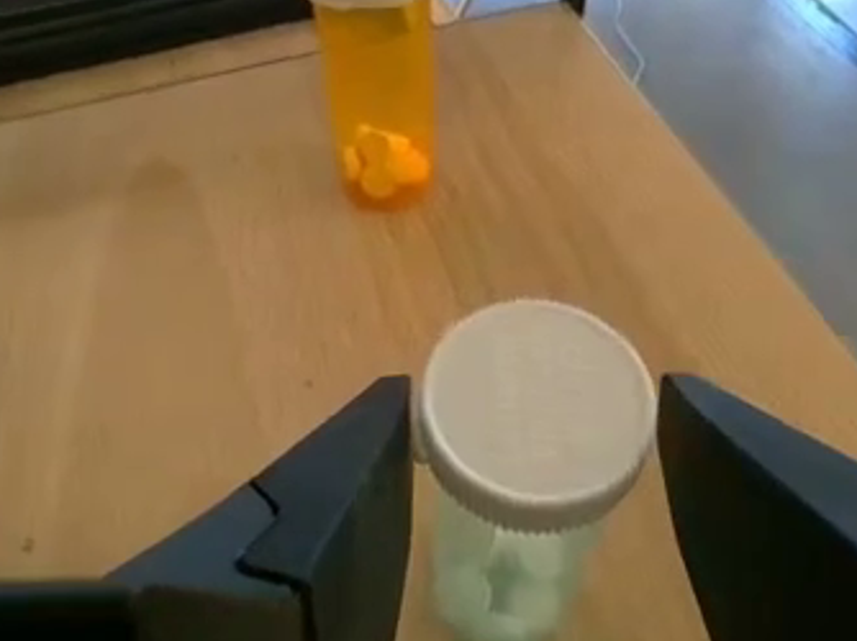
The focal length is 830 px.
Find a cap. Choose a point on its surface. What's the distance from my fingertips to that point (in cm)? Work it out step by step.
Where the fingertips would meet: pixel (552, 407), depth ≈ 10.9 cm
Cap: pixel (537, 391), depth ≈ 9.2 cm
Ahead = object depth - fingertip depth = 9.2 - 10.9 = -1.7 cm
Right of the fingertips ≈ -0.3 cm
Down from the fingertips ≈ -0.5 cm
Distance = sqrt(ahead^2 + right^2 + down^2) = sqrt((-1.7)^2 + (-0.3)^2 + (-0.5)^2) = 1.8 cm
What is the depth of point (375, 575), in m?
0.08
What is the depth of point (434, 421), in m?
0.09
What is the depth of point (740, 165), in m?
1.64
